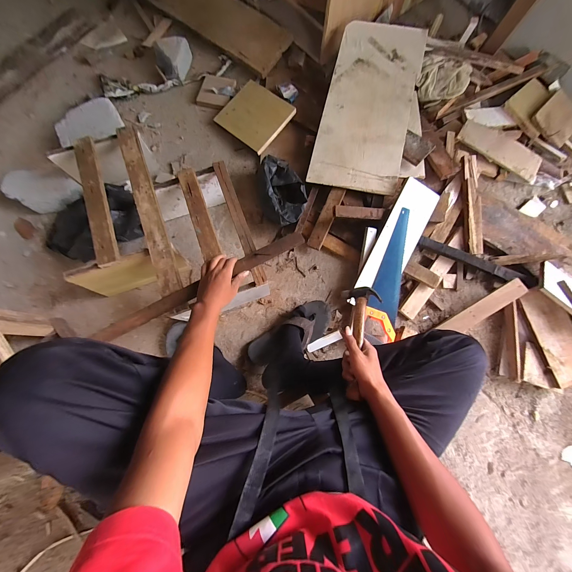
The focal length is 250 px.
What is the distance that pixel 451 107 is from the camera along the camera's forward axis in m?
0.888

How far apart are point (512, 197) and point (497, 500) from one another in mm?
935

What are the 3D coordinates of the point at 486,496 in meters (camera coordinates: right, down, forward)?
(0.564, 0.592, 0.701)

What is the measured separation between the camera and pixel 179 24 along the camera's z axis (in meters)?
0.985

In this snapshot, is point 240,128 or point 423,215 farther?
point 240,128

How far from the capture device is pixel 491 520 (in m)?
0.694

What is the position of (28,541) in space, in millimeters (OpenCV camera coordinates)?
(-710, 705, 690)

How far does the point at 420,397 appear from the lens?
0.490 meters

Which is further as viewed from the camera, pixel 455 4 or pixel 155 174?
pixel 455 4

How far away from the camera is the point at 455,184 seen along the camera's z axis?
79.6 centimetres

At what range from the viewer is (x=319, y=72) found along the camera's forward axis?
934mm

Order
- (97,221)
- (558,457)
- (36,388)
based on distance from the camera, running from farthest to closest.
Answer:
(558,457), (97,221), (36,388)

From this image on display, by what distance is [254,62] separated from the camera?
0.910 meters

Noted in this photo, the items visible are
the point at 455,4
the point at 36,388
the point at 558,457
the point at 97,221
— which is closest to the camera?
the point at 36,388

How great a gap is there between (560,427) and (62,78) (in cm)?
204.1

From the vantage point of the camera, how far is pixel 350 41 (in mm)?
816

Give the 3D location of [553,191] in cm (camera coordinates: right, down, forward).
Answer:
(93.6, -33.2, 87.4)

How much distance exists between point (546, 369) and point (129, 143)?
1.360 m

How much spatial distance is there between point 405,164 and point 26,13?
160.6cm

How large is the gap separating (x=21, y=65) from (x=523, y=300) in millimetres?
1893

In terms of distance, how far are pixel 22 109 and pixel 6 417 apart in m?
1.194

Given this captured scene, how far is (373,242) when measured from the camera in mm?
737

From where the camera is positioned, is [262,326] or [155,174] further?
[155,174]
